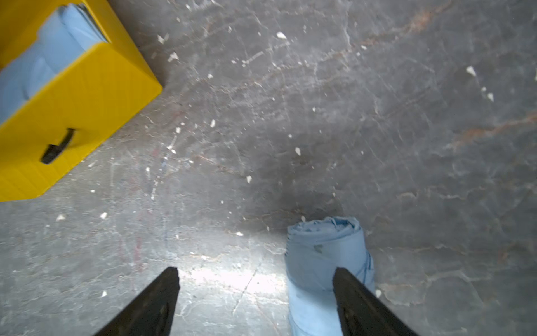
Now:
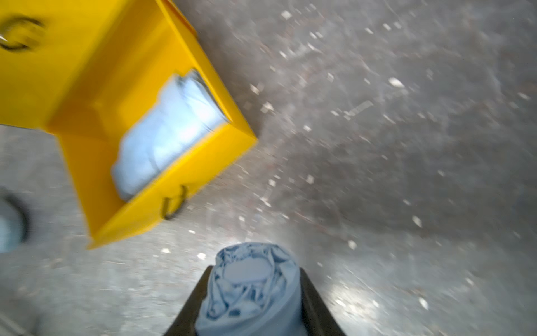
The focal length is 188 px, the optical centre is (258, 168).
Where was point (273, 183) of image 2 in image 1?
[178, 130]
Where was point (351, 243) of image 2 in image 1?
[248, 177]
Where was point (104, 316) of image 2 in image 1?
out of view
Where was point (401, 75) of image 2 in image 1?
[284, 29]
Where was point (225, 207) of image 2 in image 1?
[131, 159]
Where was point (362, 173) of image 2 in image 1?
[256, 114]
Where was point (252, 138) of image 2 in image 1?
[154, 82]
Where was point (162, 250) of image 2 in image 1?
[57, 218]
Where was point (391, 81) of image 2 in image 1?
[278, 34]
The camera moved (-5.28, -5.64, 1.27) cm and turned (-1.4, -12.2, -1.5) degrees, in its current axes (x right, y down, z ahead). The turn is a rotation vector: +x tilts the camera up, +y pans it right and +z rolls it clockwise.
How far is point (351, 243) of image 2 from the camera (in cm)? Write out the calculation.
Match in image 1: (248, 177)
Lens distortion: small
With the camera's turn undone = (248, 177) rotated by (1.4, 12.2, 1.5) degrees = (288, 173)
Parallax in y = 173 − 243 = -70 px
Pixels from centre = 173 − 168 = 5 px
Depth = (focal length × move down − pixels from centre × move ahead) ÷ parallax = (188 × (-5.64) − 5 × 1.27) ÷ (-70) = (-1060.32 − 6.35) ÷ (-70) = -1066.67 ÷ (-70) = 15.2 cm
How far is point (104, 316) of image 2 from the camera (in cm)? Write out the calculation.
Match in image 1: out of view, so can't triangulate
Depth ≈ 26.4 cm
